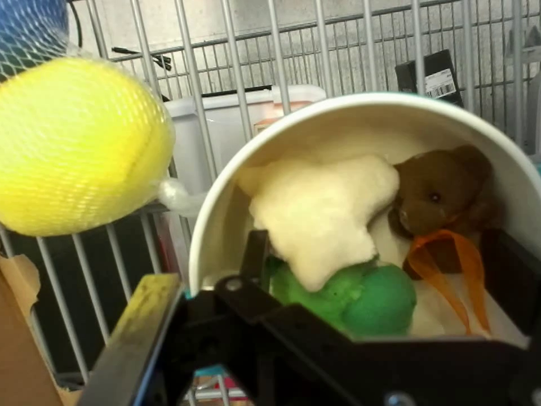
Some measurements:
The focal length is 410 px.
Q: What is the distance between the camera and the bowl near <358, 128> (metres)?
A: It's 0.157 metres away.
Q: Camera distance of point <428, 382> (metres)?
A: Roughly 0.079 metres.
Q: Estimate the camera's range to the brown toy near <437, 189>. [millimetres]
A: Depth: 156 millimetres.
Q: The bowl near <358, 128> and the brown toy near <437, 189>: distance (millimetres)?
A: I get 39 millimetres.
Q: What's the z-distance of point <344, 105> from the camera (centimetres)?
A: Point <344, 105> sits about 13.0 centimetres away.
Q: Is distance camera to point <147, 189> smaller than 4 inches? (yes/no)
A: No.
